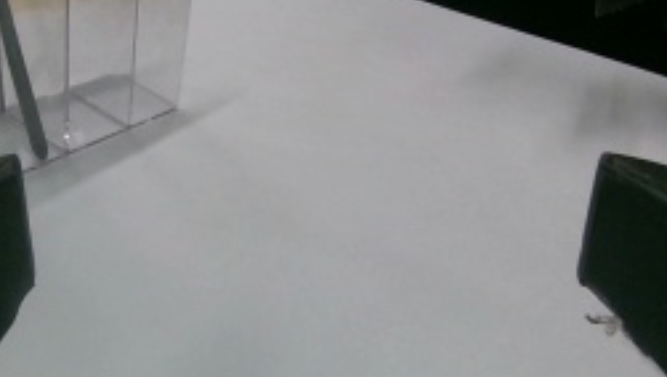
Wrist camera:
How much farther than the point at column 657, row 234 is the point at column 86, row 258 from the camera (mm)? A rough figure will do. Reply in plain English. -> That's about 139mm.
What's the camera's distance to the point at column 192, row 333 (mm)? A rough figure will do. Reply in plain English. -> About 208mm from the camera.
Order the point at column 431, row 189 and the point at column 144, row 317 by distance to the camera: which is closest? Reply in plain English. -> Should be the point at column 144, row 317.
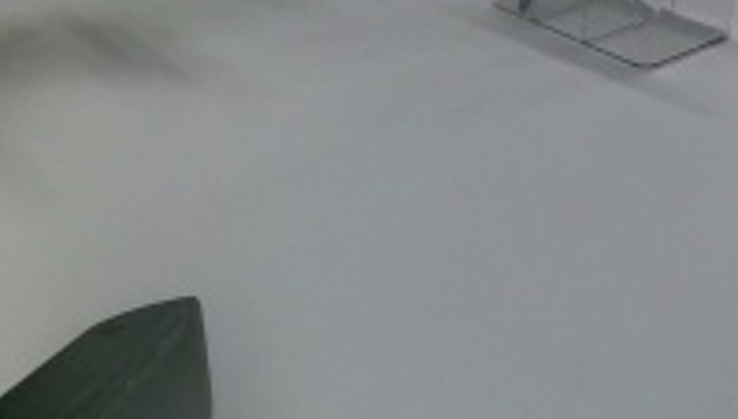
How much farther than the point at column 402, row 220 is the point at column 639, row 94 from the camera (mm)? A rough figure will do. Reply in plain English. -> That's about 49mm.
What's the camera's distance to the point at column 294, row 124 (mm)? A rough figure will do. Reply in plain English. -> About 367mm from the camera.
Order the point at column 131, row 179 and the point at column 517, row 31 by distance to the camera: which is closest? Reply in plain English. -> Should be the point at column 131, row 179.
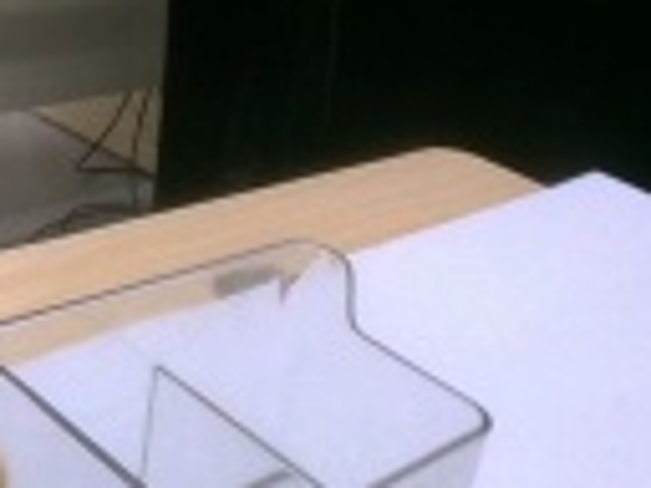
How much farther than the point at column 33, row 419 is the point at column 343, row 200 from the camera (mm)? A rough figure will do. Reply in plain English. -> That's about 413mm.
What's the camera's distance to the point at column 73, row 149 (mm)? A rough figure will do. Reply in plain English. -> About 2135mm from the camera.
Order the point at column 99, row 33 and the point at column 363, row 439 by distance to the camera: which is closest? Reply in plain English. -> Should be the point at column 363, row 439.
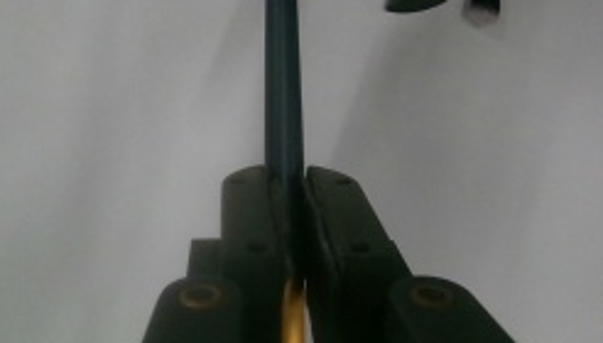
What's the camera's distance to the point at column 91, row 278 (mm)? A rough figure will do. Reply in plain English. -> About 151mm from the camera.
